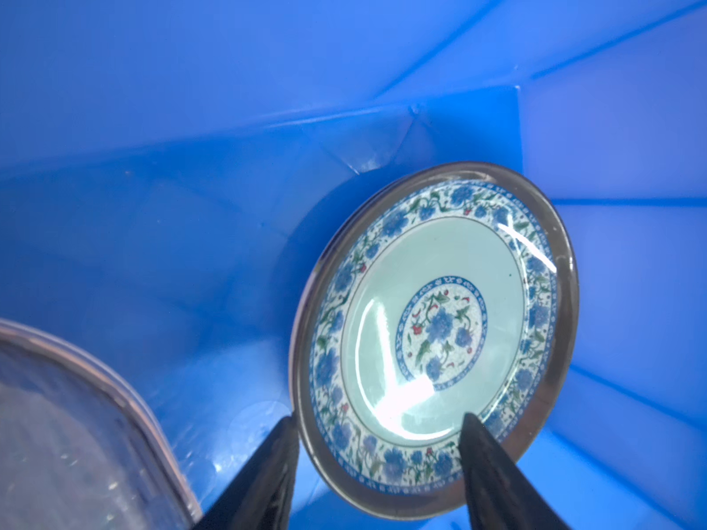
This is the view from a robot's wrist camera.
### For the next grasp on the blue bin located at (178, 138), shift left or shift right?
left

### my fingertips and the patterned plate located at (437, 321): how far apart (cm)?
5.9 centimeters

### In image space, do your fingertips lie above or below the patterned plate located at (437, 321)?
below

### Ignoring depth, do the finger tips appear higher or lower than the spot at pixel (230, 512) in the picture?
higher

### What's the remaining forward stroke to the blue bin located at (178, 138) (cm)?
3.7 centimeters

